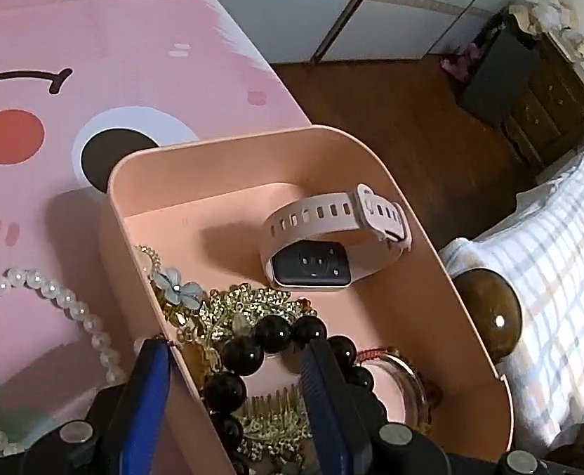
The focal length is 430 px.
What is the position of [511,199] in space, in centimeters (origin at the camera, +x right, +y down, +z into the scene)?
(99.2, -16.7, 176.2)

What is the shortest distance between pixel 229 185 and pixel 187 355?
0.083 meters

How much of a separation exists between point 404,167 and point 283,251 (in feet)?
4.397

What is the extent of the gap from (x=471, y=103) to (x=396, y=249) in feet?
6.562

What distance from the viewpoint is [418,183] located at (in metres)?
1.450

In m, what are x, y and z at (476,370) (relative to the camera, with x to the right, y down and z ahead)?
(0.088, 0.061, 0.183)

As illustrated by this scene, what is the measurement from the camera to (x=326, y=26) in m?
1.294

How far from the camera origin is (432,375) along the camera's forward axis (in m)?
0.203

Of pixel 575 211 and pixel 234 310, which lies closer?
pixel 234 310

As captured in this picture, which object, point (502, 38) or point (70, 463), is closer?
point (70, 463)

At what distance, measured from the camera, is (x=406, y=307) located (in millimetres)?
208

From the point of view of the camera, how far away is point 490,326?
0.421 m

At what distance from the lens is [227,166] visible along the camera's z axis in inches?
7.17

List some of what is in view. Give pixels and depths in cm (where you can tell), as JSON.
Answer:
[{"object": "pearl bracelet", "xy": [21, 287]}, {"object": "flower brooch", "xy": [182, 291], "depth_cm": 16.2}, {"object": "checked cover", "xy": [582, 259], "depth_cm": 80.5}, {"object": "pink tray", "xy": [372, 161], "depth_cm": 20.3}, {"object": "black bead bracelet", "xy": [224, 389]}, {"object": "pink watch", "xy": [337, 224], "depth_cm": 15.8}]

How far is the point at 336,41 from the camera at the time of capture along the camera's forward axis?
1401mm

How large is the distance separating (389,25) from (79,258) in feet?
5.287

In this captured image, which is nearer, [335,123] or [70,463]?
[70,463]

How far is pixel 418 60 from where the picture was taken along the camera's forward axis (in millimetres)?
1931
